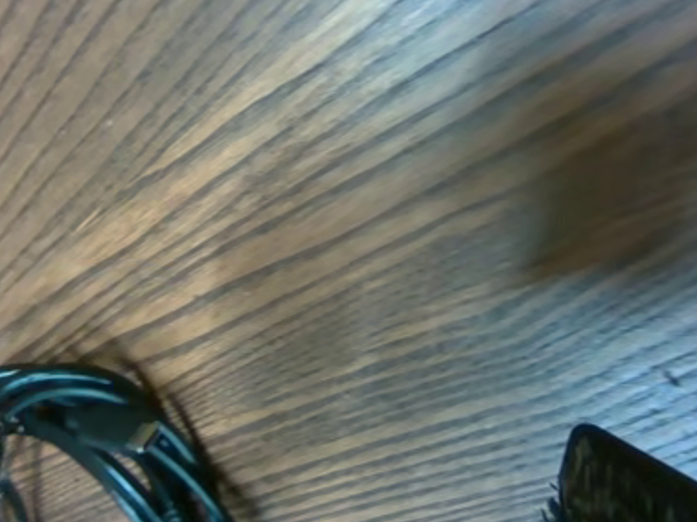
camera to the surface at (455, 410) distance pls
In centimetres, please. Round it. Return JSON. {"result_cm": 15}
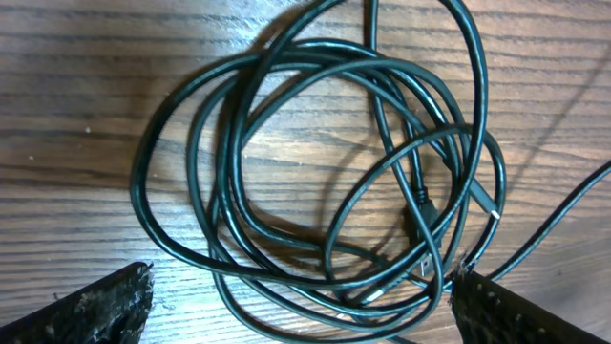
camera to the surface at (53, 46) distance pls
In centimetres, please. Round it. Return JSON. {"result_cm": 10}
